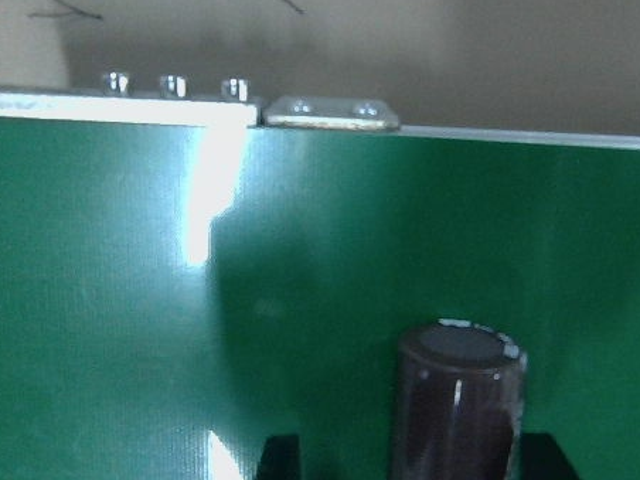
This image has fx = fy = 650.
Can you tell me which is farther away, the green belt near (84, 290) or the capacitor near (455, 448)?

The green belt, it's more distant.

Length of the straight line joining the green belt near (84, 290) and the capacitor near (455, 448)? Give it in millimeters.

Around 97 mm, point to point.

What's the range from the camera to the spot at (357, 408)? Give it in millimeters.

Roughly 172 mm from the viewpoint.

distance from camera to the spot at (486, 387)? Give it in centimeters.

It's 14.1 cm away.

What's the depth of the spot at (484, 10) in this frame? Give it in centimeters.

Its depth is about 21.1 cm.

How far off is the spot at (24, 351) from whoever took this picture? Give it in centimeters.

17.1 cm.

